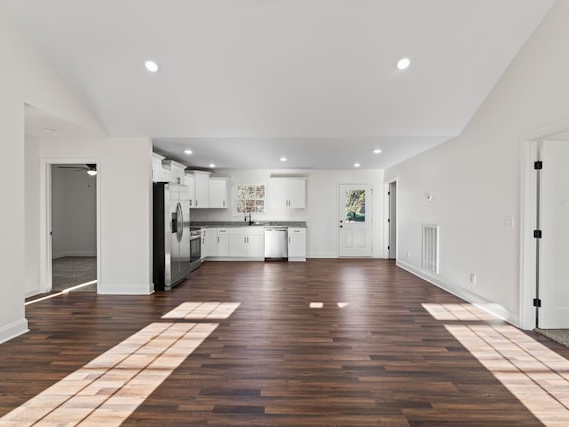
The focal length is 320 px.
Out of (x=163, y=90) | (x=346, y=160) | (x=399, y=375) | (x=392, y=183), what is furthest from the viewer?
(x=392, y=183)

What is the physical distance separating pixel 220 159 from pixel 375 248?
4.69m

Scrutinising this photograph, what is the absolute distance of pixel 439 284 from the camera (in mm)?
5253

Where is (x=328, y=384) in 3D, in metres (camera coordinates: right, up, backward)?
(0.31, -1.21, -2.29)

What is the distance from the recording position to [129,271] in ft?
16.1

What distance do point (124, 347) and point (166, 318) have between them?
817 millimetres

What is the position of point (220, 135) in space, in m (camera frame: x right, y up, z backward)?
(-0.93, 1.14, -4.75)

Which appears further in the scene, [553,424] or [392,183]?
[392,183]

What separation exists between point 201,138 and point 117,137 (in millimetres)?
1261

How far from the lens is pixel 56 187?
8885 millimetres

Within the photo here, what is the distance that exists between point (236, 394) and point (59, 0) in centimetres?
374

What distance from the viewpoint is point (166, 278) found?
5.16 metres

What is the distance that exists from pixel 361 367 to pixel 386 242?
6.46 m

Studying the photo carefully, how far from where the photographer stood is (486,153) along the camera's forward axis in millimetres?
3964

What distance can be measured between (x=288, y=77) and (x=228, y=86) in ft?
2.41

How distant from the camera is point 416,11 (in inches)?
118

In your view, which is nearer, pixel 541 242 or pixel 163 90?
pixel 541 242

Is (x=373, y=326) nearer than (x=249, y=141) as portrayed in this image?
Yes

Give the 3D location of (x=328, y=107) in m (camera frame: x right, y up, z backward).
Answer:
(0.57, 1.37, -4.17)

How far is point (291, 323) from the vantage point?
3575 millimetres

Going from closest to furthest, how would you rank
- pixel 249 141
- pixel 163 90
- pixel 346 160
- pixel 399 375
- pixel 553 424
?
pixel 553 424 → pixel 399 375 → pixel 163 90 → pixel 249 141 → pixel 346 160

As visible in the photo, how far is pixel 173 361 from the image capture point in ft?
8.73

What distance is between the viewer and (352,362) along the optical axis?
2622 mm
